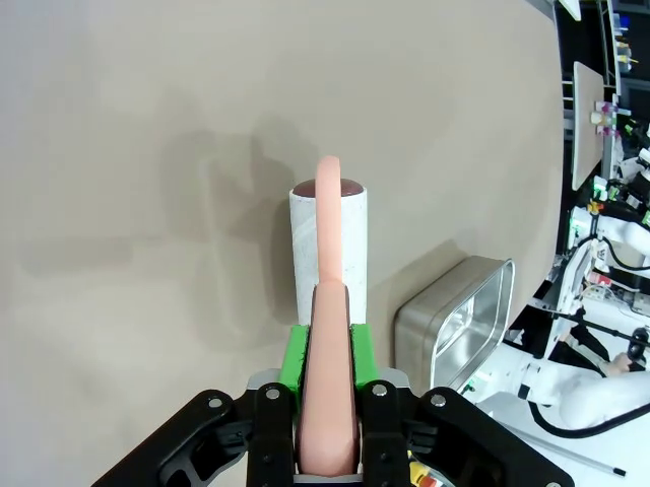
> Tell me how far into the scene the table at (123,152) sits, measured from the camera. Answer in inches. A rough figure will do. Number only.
6
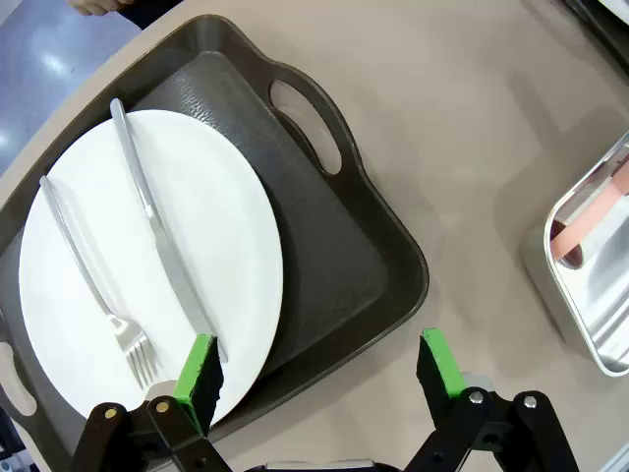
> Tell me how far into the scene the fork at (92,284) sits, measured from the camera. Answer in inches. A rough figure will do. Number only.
10
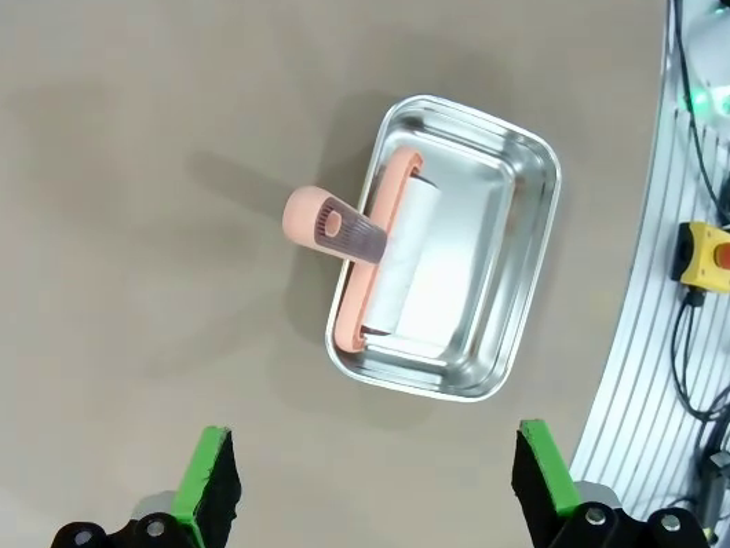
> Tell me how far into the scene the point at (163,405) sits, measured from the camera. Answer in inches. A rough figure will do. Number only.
13
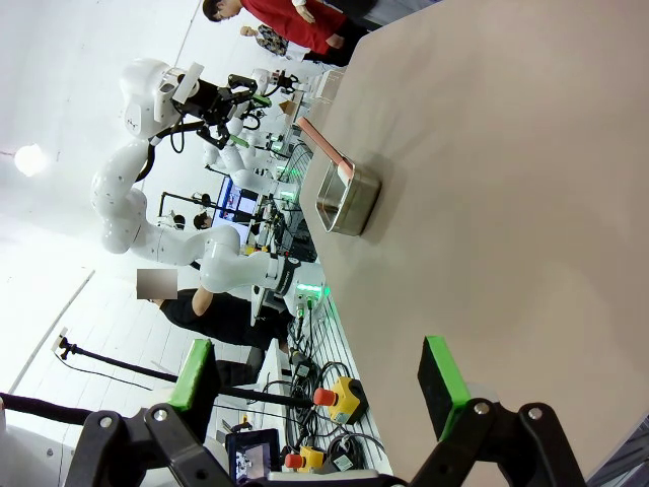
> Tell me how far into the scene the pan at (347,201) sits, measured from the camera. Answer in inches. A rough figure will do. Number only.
23
